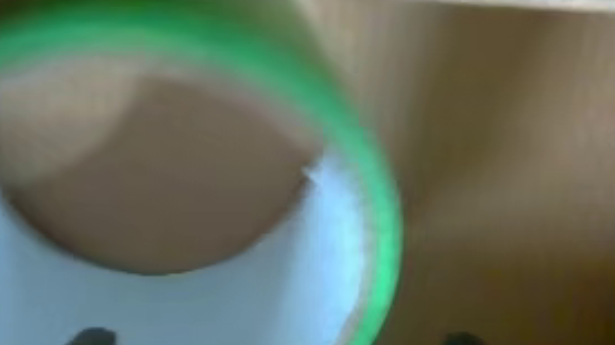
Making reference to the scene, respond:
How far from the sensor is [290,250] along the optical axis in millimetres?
167

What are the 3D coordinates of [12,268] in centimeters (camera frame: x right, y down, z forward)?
(-6.7, 2.2, 16.6)

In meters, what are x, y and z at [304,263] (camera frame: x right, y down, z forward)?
(-0.001, 0.019, 0.159)

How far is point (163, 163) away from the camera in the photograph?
0.169 metres

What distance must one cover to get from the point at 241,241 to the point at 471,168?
0.058 m

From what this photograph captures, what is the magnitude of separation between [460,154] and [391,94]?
0.023 m

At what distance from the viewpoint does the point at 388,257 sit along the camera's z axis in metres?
0.126

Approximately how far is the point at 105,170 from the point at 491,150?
91 millimetres

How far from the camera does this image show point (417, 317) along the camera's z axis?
190 mm

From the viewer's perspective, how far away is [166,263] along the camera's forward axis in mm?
180

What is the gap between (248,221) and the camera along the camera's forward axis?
0.176 meters

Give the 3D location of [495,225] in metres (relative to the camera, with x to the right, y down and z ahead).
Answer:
(0.046, 0.013, 0.181)

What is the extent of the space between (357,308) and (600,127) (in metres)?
0.081

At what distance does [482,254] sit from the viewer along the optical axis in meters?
0.184

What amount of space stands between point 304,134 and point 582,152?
0.218 ft

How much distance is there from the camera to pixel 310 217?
166 mm

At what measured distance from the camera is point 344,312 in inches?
5.22
